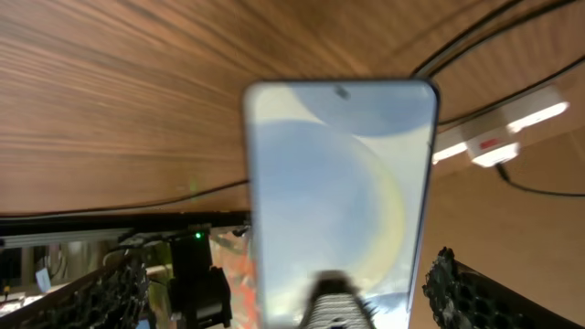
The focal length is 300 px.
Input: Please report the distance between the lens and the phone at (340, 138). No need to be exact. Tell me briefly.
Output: That's 5 in.
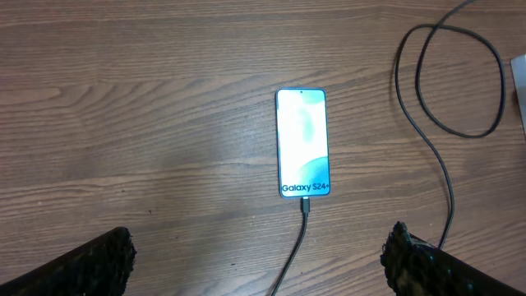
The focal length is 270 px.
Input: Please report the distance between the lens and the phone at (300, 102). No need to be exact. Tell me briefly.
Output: That's 16 in.
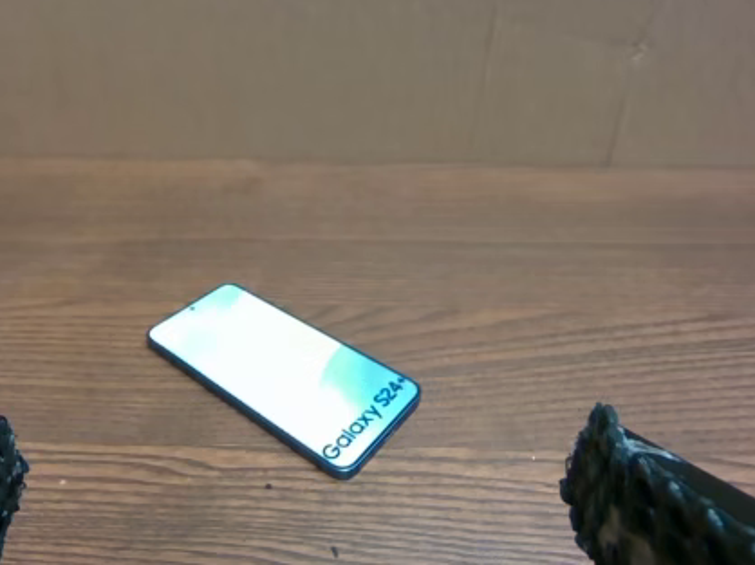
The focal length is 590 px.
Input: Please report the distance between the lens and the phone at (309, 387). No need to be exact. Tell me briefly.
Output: That's 13 in.
